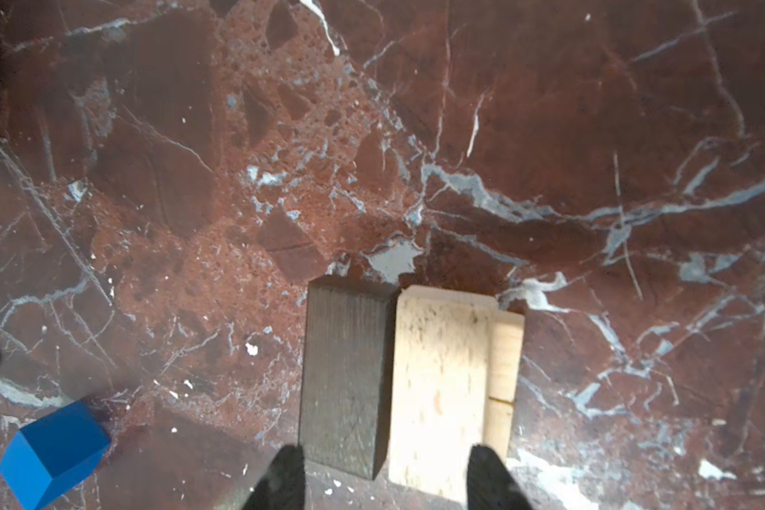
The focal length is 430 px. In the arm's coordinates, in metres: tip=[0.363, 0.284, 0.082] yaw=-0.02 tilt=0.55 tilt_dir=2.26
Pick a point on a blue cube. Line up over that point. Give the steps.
Blue cube: pixel (53, 451)
Spot straight below the gripper: (425, 387)
Gap right in the picture ≈ -0.186 m
Gap up in the picture ≈ -0.060 m
Picture right, in the arm's axes = (cos(yaw), sin(yaw)) = (cos(-0.02), sin(-0.02)) = (1.000, -0.020)
Picture up, in the arm's axes = (-sin(yaw), cos(yaw)) = (0.020, 1.000)
Move = gap right · picture right + gap up · picture up = -0.186 · (1.000, -0.020) + (-0.060) · (0.020, 1.000) = (-0.187, -0.056) m
Target = tip + move = (0.363, 0.284) + (-0.187, -0.056) = (0.176, 0.228) m
Distance to move = √((-0.187)² + (-0.056)²) = 0.195 m
Lined up before the move (within 0.02 m)? 0.195 ≥ 0.02, so no
